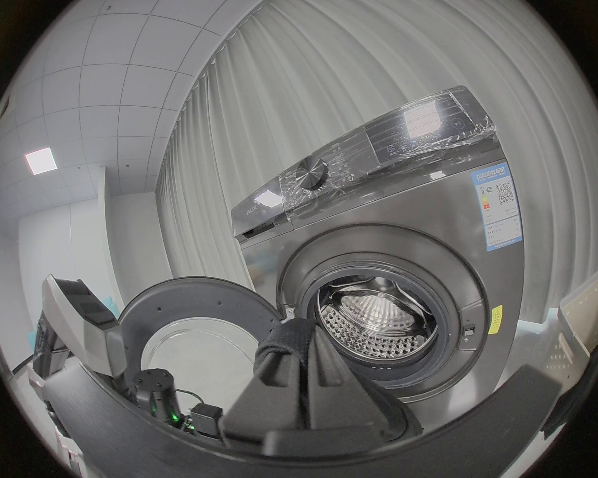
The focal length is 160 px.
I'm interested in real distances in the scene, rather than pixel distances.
pixel (158, 318) / pixel (224, 237) distance:
109cm
estimated depth of pixel (158, 318):
25cm
depth of pixel (265, 323):
36cm
